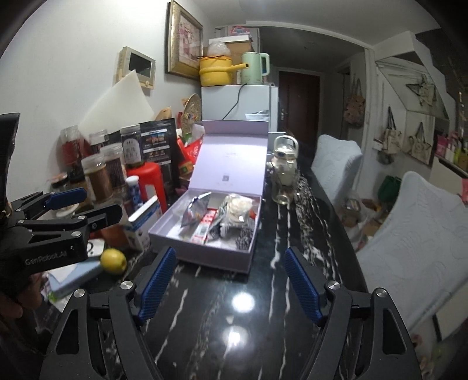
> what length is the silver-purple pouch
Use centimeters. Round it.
10 cm
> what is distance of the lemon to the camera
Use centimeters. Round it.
29 cm
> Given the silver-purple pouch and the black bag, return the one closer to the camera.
the silver-purple pouch
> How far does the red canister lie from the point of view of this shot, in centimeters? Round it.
44 cm
